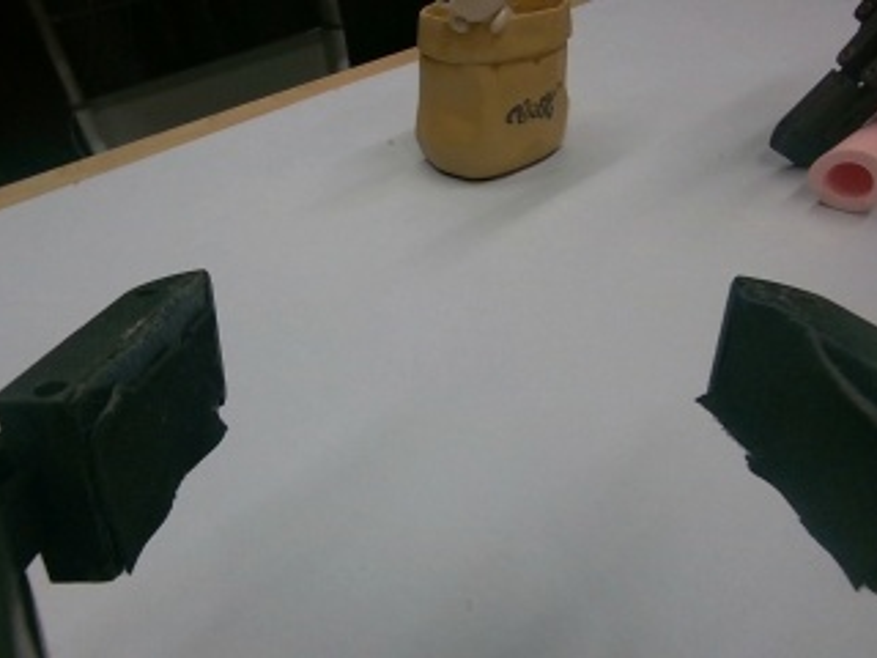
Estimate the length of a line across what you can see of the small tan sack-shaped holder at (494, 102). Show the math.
True span ≈ 7.6 cm
Opposite edges: (420, 89), (565, 89)
Apparent span = 565 − 420 = 145 px
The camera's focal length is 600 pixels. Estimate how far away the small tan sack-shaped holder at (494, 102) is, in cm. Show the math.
Depth = focal length × true span ÷ apparent span = 600 × 7.6 ÷ 145 = 31.4 cm
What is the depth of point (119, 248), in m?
0.303
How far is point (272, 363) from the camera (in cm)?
22.1
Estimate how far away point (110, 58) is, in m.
1.503
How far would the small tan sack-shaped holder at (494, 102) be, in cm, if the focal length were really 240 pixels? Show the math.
Depth = focal length × true span ÷ apparent span = 240 × 7.6 ÷ 145 = 12.6 cm
